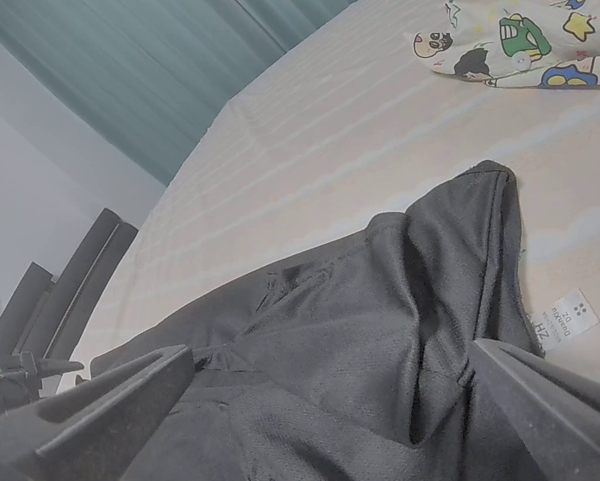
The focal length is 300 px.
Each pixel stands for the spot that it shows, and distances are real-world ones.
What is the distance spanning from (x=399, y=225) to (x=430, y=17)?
40.4 cm

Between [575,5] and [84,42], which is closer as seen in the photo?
[575,5]

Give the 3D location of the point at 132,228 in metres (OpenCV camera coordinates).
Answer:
(-1.295, -0.067, 2.202)

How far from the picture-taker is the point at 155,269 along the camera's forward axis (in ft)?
1.847

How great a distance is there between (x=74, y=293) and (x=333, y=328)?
7.262 ft

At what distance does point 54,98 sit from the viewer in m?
1.857

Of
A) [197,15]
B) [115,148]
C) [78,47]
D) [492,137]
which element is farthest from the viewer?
[115,148]

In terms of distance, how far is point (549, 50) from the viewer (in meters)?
0.152

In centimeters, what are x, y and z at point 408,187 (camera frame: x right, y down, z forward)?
(8.5, -4.0, 22.6)

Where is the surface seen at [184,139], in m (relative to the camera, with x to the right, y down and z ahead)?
(-0.877, -0.733, 2.131)

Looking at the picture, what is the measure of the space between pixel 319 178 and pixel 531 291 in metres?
0.241

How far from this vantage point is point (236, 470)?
169mm

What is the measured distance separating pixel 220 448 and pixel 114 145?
264.7 centimetres

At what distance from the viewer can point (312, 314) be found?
207mm

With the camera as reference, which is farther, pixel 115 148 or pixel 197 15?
pixel 115 148

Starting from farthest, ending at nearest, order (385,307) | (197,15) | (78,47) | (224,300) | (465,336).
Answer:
(78,47) → (197,15) → (224,300) → (385,307) → (465,336)

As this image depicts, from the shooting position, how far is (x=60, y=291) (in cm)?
170.8

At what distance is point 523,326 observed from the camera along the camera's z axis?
0.114 metres

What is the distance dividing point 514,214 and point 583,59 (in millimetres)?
124

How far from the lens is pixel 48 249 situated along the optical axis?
1824 mm

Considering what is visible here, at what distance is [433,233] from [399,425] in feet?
0.343

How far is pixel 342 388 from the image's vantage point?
0.152m

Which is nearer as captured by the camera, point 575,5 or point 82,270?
point 575,5
